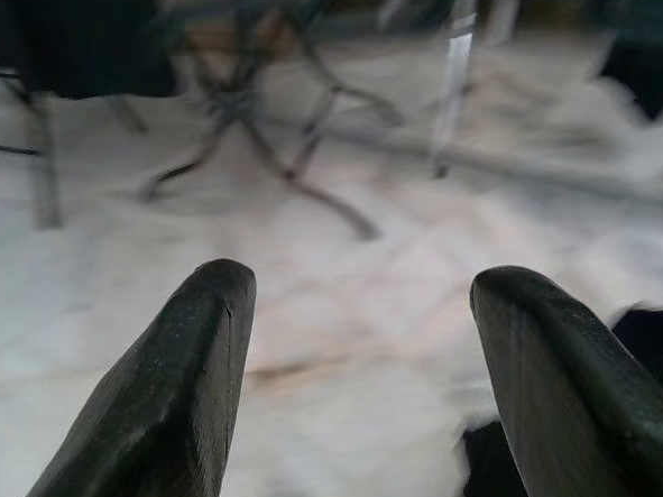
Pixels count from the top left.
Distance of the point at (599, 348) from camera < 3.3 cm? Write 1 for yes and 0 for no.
0
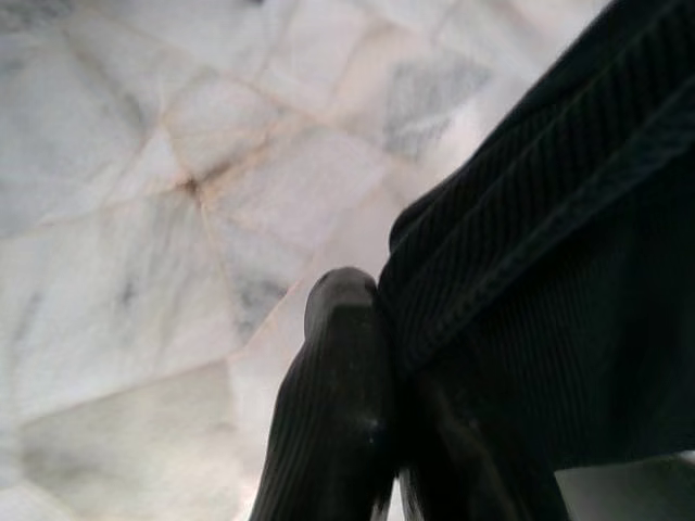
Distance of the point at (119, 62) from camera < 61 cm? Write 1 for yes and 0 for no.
0
